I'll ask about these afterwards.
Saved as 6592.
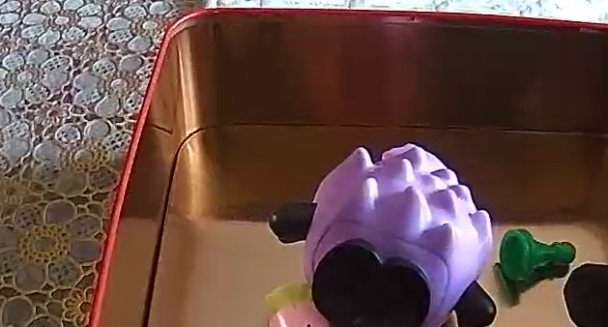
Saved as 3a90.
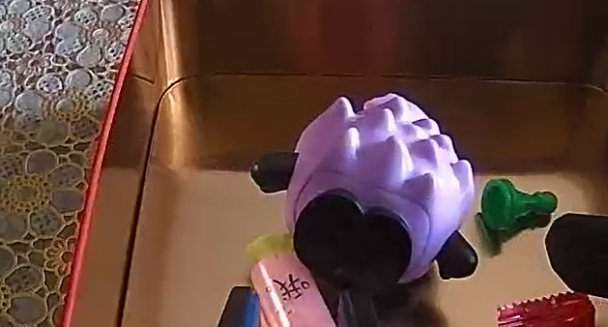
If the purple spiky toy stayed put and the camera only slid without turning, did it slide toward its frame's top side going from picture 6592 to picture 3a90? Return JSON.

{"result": "no"}

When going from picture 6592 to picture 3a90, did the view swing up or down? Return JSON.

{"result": "down"}

